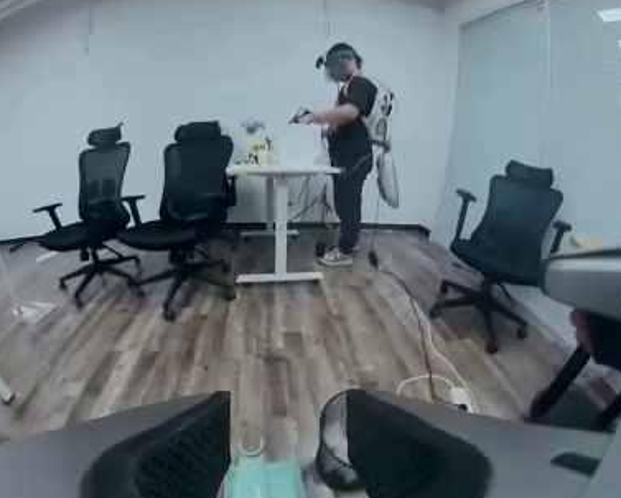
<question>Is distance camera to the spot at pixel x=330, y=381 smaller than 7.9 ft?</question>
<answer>yes</answer>
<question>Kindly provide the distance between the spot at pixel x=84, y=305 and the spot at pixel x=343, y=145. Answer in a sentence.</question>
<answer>They're about 6.7 ft apart.</answer>
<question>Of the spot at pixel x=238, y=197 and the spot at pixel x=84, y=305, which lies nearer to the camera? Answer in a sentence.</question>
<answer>The spot at pixel x=84, y=305 sits closer.</answer>
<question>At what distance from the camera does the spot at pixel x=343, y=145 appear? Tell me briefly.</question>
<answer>Estimated at 5.4 ft.</answer>
